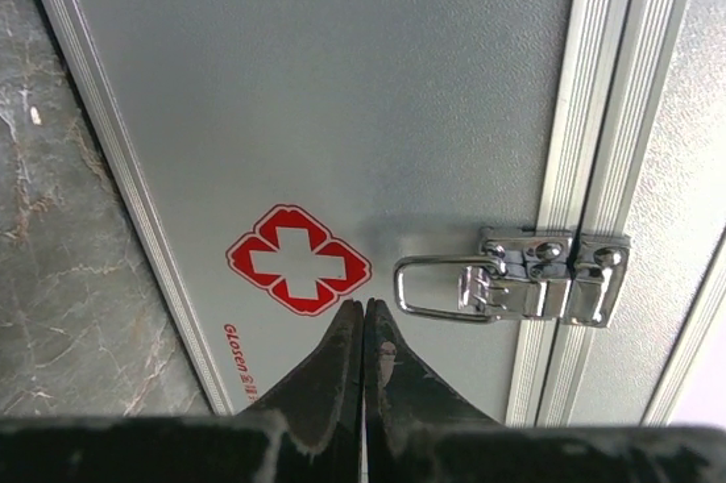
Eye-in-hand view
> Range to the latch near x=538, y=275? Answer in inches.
5.4 in
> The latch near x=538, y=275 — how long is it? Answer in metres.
0.055 m
